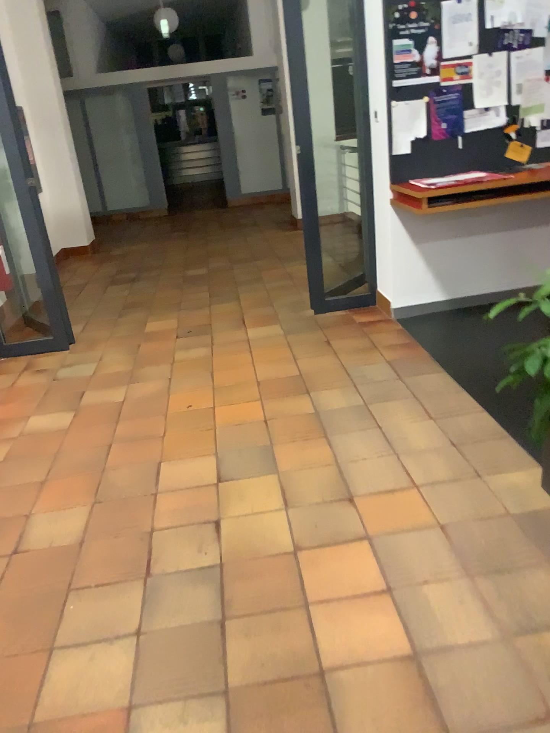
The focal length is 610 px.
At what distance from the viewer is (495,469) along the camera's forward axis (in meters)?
2.36

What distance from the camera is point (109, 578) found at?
2014 millimetres

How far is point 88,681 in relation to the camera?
164cm

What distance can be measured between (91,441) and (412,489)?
156 cm

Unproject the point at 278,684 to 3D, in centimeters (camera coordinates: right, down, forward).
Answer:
(1, 84, 157)

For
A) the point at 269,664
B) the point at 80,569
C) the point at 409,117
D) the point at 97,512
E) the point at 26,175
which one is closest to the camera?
the point at 269,664

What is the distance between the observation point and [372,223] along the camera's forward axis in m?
4.24

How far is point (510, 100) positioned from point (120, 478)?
3125 mm

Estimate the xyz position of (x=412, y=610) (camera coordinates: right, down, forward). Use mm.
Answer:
(399, 723, 1746)

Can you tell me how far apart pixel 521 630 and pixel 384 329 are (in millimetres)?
2513

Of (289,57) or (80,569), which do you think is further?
(289,57)

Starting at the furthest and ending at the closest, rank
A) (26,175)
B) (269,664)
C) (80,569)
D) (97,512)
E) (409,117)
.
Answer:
(26,175)
(409,117)
(97,512)
(80,569)
(269,664)

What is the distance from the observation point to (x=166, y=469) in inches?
103

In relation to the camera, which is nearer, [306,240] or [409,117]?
[409,117]

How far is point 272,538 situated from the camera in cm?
212

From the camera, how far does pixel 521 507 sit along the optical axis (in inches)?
84.1

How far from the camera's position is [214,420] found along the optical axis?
3012 millimetres

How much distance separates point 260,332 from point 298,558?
7.68 ft

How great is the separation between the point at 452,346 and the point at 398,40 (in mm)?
1809

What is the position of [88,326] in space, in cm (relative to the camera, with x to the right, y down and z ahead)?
(-143, -25, 468)

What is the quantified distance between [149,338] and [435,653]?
313 cm

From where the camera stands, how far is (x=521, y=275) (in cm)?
412

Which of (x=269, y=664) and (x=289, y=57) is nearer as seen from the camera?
(x=269, y=664)
